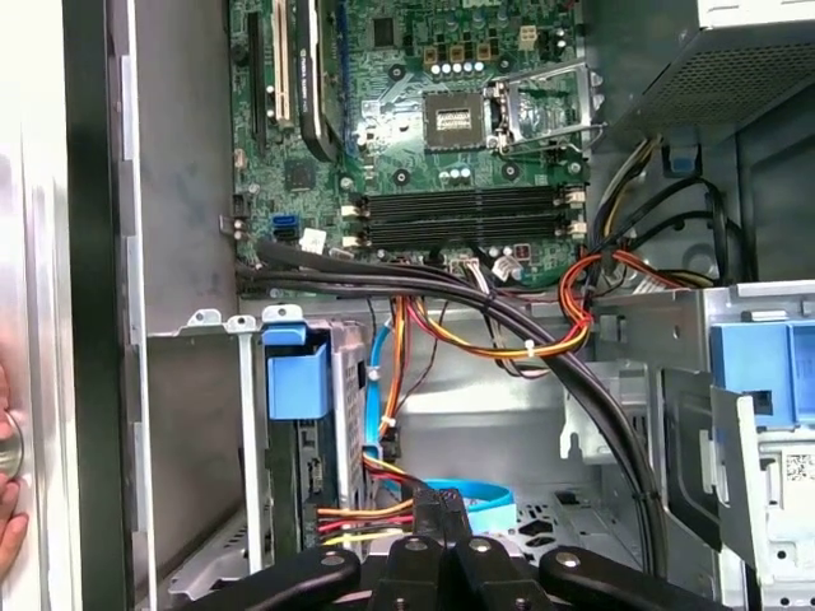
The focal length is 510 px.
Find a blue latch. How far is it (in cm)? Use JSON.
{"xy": [298, 369], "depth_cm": 21.1}
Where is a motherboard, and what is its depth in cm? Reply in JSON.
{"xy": [409, 130], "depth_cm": 35.2}
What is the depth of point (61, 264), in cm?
38.9
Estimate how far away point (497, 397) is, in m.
0.361
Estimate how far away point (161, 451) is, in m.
0.251
